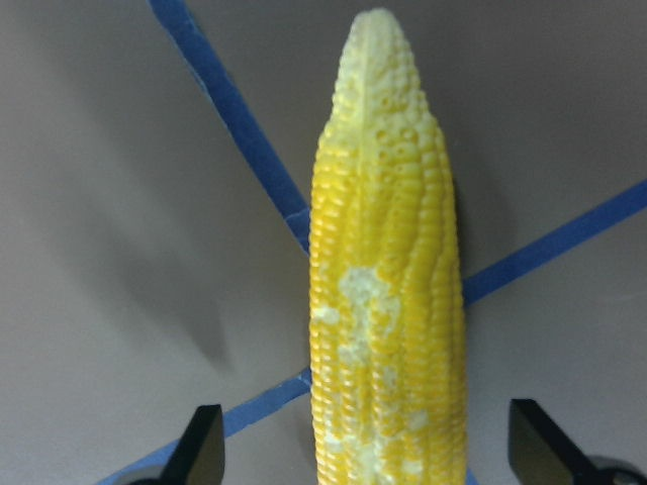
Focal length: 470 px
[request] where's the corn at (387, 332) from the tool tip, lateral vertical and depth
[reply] right: 0.2 in, up: 1.4 in and back: 0.9 in
